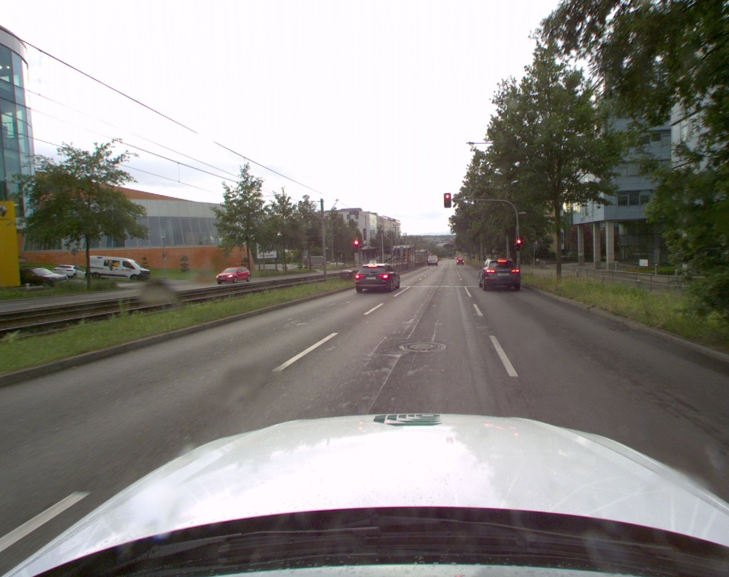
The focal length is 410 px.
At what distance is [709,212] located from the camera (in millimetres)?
6314

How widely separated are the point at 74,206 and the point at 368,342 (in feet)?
99.2

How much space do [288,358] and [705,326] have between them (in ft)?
24.1

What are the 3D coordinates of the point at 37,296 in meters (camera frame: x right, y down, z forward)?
(-19.75, 0.39, 26.89)

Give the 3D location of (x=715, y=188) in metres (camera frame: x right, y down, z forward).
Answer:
(5.18, -1.44, 5.42)

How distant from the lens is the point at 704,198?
238 inches

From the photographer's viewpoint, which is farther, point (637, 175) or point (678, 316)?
point (637, 175)

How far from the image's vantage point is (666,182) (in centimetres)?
680

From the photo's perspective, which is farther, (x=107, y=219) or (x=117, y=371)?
(x=107, y=219)

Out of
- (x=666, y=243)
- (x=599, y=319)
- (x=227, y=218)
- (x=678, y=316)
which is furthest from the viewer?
(x=227, y=218)

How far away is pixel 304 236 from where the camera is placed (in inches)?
2587

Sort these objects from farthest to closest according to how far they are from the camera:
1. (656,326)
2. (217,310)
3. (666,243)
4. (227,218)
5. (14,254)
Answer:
1. (227,218)
2. (14,254)
3. (217,310)
4. (656,326)
5. (666,243)

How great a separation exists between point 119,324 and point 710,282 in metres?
11.2

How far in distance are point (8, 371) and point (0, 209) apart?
3546 centimetres

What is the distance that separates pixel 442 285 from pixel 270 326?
16229 millimetres

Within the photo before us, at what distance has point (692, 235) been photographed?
6198 mm

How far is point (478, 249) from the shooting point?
65.0 m

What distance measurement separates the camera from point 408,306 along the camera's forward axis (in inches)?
533

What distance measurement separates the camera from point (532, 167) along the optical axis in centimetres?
1841

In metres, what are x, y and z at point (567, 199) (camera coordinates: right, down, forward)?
(10.28, -4.44, 19.35)

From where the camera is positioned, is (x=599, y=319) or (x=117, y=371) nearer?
(x=117, y=371)

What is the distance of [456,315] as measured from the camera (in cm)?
1110

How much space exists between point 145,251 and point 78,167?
33.8 m
